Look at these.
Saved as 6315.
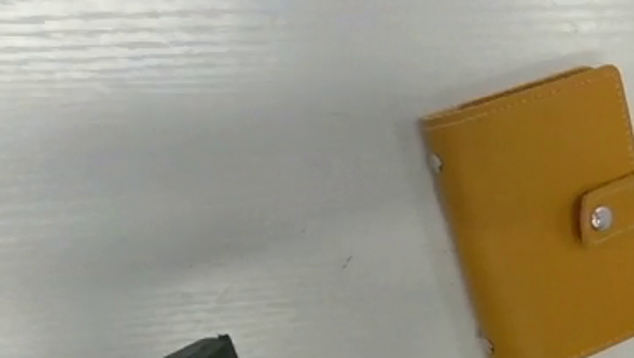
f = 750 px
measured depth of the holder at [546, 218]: 26cm
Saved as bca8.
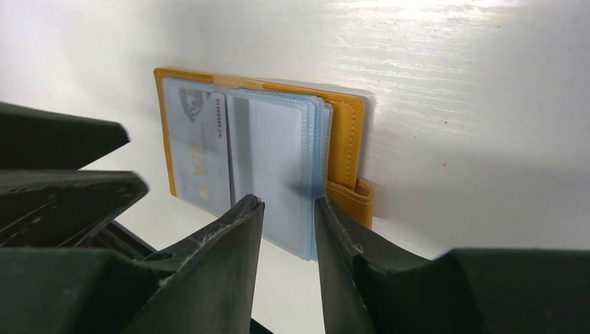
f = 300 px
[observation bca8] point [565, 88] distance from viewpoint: 10cm
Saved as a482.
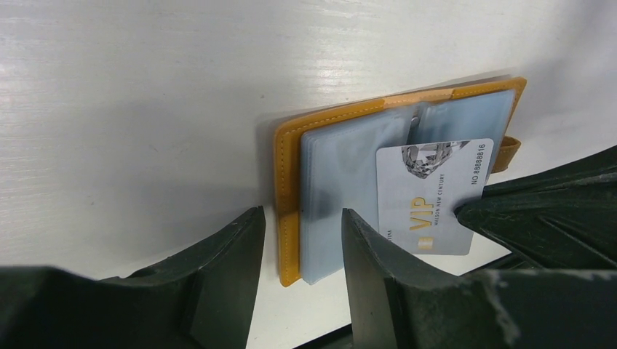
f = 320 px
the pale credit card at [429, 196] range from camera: 17cm
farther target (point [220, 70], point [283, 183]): Point [283, 183]
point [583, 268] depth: 16cm
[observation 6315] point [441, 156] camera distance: 26cm
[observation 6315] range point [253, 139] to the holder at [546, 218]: 10cm
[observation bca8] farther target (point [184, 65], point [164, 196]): Point [164, 196]
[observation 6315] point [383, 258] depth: 27cm
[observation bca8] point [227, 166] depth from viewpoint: 19cm
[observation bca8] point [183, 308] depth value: 6cm
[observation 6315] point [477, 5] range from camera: 27cm
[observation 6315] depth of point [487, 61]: 27cm
